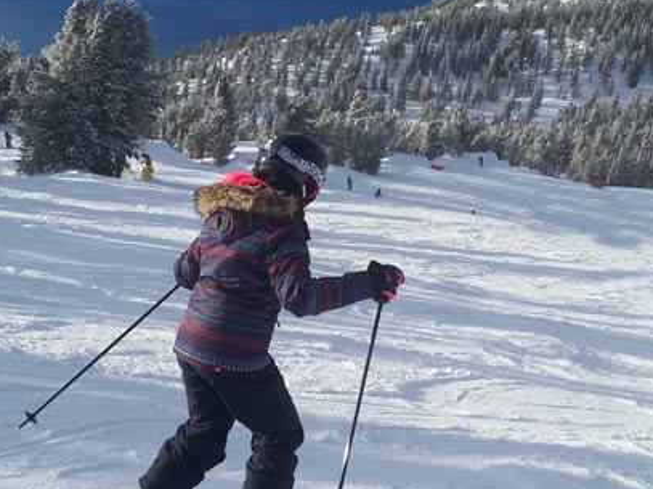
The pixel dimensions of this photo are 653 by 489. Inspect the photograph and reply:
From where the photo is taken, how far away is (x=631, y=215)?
33752 millimetres

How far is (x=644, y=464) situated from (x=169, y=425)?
3.38 metres

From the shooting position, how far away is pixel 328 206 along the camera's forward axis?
925 inches

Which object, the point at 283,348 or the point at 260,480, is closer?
the point at 260,480

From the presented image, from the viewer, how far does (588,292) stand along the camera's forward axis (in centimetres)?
1473

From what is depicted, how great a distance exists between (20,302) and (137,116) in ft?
70.9

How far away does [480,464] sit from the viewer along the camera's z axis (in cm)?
538

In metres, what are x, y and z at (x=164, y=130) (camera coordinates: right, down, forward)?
(-14.54, -10.12, 69.84)

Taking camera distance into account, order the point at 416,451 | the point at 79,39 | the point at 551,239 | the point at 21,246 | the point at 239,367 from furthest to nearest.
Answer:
1. the point at 79,39
2. the point at 551,239
3. the point at 21,246
4. the point at 416,451
5. the point at 239,367

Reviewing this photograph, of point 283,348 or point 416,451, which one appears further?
point 283,348

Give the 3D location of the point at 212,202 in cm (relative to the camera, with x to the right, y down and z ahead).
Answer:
(-54, -19, 368)

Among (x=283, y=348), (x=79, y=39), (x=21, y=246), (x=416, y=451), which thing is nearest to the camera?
(x=416, y=451)

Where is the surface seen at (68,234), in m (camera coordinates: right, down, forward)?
(-4.55, -0.17, 13.62)

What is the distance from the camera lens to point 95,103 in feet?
92.6

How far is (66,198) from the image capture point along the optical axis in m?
17.8

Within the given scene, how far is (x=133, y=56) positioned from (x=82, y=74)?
6.69 feet

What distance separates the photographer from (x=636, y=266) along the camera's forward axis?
18269mm

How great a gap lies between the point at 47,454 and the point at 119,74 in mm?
25589

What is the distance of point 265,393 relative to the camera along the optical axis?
11.9ft

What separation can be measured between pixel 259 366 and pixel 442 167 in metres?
43.2

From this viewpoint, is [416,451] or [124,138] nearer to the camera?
[416,451]

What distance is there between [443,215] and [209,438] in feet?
67.1

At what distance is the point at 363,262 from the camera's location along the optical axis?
51.2ft
